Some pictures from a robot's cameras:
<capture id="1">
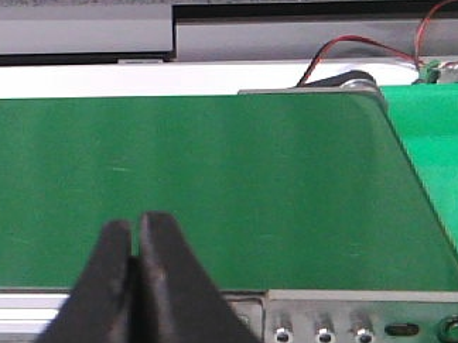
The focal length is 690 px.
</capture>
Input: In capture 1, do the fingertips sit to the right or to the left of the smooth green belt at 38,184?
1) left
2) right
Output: 2
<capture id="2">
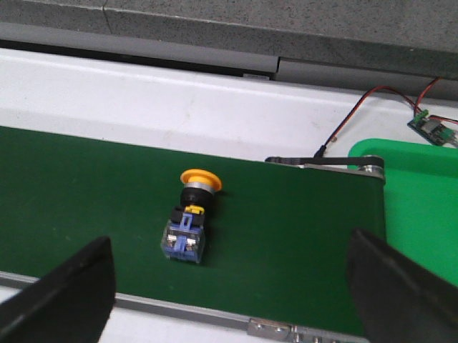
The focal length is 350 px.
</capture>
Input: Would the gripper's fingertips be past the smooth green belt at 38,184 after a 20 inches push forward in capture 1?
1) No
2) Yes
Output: 2
